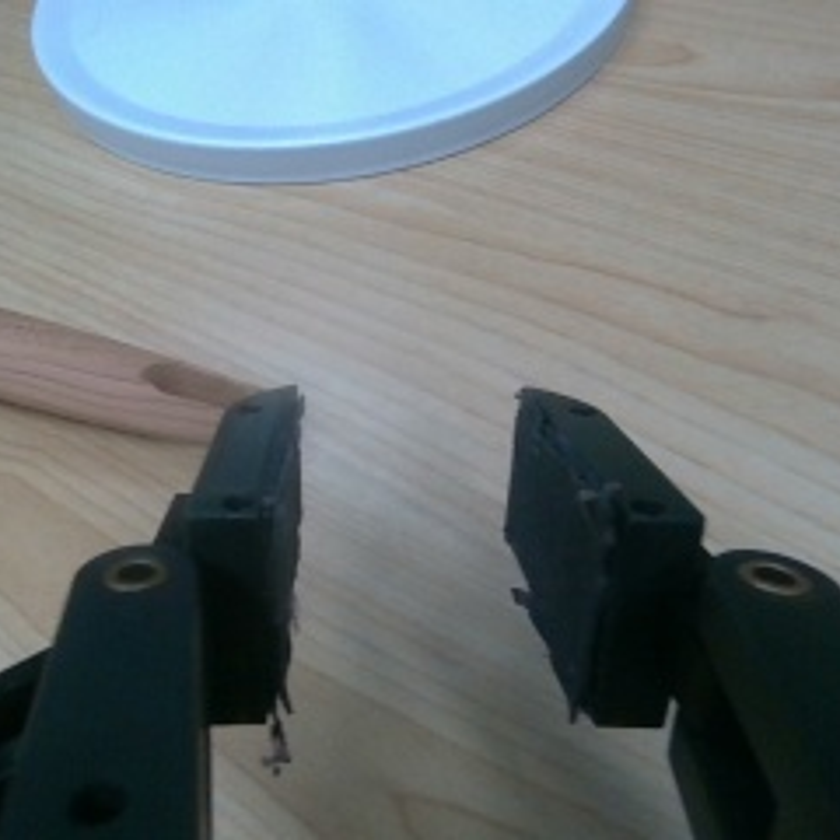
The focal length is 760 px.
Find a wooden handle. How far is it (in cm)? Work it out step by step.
Pixel: (1, 355)
Edges: (4, 397), (25, 316)
Span in the image = sqrt((25 - 4)^2 + (397 - 316)^2) = 84 px
Physical span ≈ 1.9 cm
Distance from the camera = focal length * physical span / span in the image = 760 * 1.9 / 84 = 17.2 cm
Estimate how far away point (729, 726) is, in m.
0.066
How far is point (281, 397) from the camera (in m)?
0.109
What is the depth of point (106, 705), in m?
0.057
